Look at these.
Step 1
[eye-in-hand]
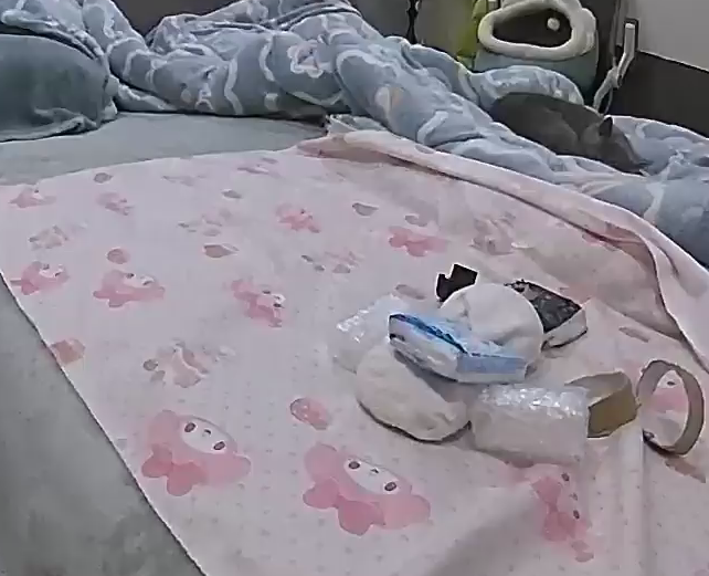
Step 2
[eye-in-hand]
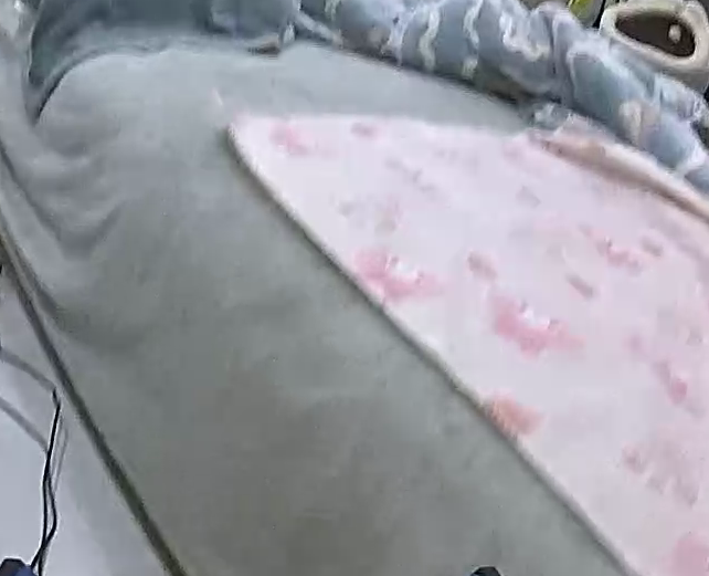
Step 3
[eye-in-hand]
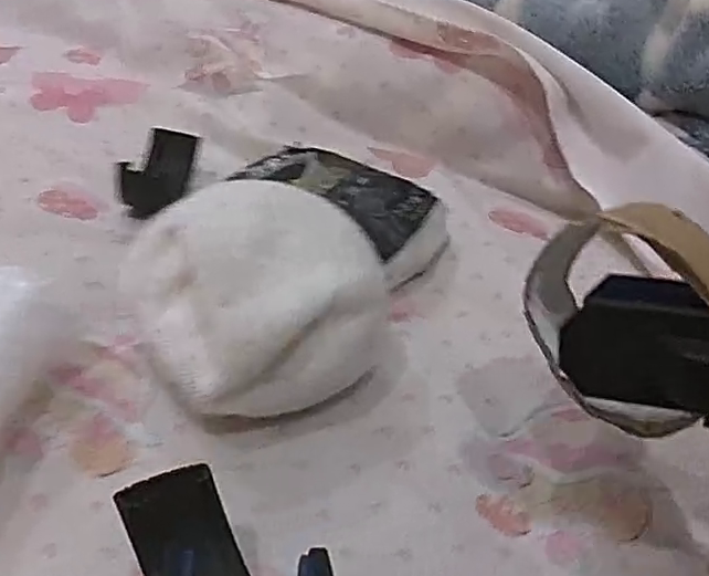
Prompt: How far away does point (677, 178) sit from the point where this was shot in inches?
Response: 11.0 in

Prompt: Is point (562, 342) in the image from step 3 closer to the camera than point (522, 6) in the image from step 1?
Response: yes

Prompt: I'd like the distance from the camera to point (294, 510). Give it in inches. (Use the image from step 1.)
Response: 11.9 in

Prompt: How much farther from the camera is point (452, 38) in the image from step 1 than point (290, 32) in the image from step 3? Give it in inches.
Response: 98.7 in

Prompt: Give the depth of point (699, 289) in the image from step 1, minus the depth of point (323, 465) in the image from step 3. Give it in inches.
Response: 13.4 in

